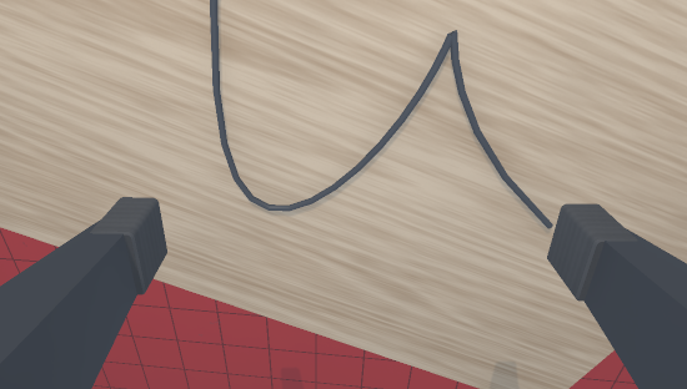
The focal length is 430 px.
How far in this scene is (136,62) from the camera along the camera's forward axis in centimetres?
18.4

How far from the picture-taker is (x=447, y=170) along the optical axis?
20.5cm

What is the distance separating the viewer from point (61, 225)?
241mm

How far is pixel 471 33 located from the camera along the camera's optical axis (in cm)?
16.9

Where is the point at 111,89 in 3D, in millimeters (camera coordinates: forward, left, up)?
(192, 107, 49)

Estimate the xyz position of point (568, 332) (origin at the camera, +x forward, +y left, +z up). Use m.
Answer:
(0.261, -0.130, -0.078)

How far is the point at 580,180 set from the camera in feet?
0.67

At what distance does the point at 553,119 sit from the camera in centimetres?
18.7

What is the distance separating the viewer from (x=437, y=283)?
9.70 inches

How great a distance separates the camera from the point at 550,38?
16.8 centimetres

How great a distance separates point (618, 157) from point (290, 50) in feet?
0.50

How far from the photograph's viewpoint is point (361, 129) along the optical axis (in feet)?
0.64

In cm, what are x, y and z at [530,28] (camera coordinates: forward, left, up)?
(16.7, -7.3, 6.6)
